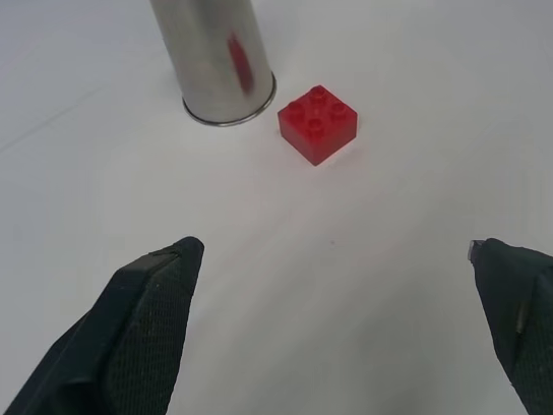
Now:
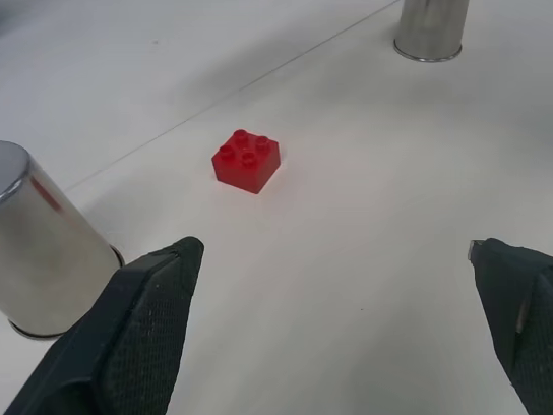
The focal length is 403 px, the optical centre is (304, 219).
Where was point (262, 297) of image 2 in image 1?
[399, 129]
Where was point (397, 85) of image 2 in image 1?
out of view
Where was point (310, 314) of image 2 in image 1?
[445, 143]
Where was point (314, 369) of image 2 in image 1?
[453, 183]
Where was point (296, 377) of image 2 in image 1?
[437, 189]
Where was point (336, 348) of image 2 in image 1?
[472, 168]
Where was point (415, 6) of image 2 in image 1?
out of view
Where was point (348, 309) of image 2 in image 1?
[480, 140]
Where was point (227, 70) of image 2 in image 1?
out of view
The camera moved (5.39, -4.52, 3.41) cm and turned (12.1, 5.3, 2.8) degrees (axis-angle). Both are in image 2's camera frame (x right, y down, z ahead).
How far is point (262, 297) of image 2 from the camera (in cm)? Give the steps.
In image 1: (399, 129)
Lens distortion: small
Without the rotation = (399, 129) rotated by (-12.1, -5.3, -2.8) degrees = (356, 213)
Shift in x = 356 - 262 = 94 px
Pixels from centre = 356 - 304 = 52 px
Depth = (focal length * move right - pixels from centre * move ahead) / shift = (403 * 5.39 - 52 * 3.41) / 94 = (2172.17 - 177.32) / 94 = 1994.85 / 94 = 21.2 cm
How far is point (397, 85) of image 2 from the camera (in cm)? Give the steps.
In image 1: out of view, so can't triangulate
Depth by eye: about 32.8 cm
